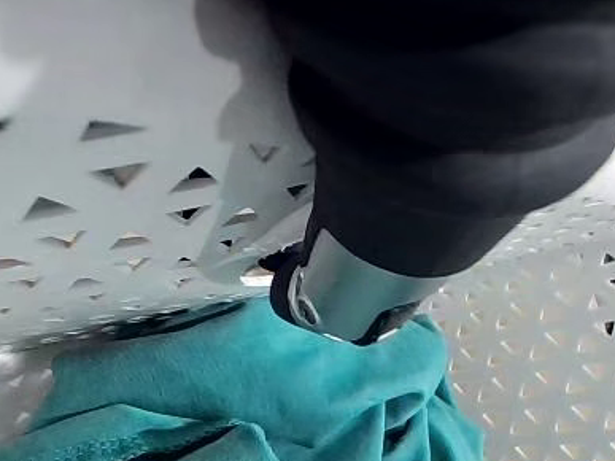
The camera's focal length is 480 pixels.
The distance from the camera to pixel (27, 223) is 3.1 in.
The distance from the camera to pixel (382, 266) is 3.2 in.
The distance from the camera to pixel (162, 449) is 5.4 in.
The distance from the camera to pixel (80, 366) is 5.8 in.
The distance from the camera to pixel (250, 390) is 5.8 in.
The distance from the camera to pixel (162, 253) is 4.0 in.
